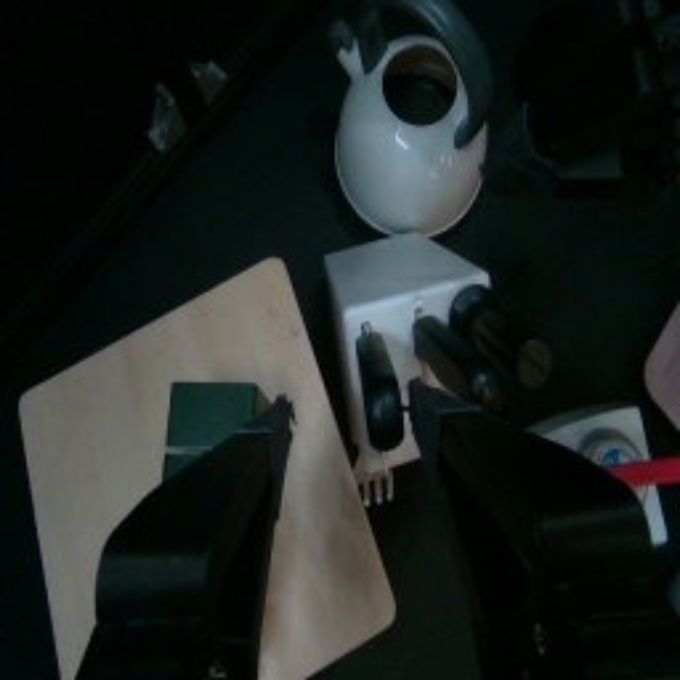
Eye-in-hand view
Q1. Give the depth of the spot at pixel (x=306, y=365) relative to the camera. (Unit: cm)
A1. 22 centimetres

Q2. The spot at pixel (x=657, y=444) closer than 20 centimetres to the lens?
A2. no

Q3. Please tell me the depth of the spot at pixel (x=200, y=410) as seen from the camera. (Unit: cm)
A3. 18 centimetres

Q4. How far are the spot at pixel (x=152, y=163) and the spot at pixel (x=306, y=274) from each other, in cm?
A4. 16 centimetres

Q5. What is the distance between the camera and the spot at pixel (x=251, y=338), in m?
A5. 0.23 metres

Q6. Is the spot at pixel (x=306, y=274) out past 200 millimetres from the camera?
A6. yes

